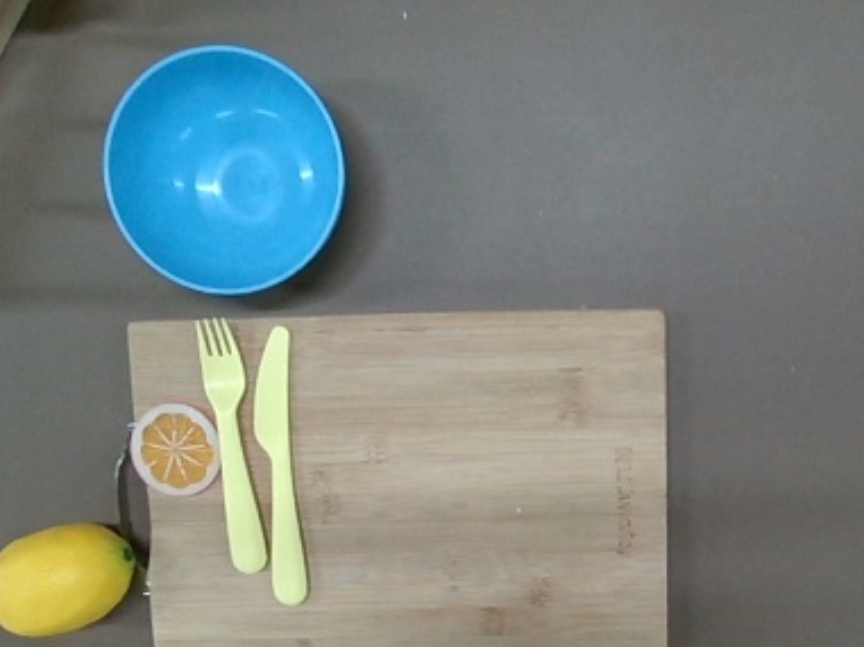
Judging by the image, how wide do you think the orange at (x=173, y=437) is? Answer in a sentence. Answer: I'd say 5.6 centimetres.
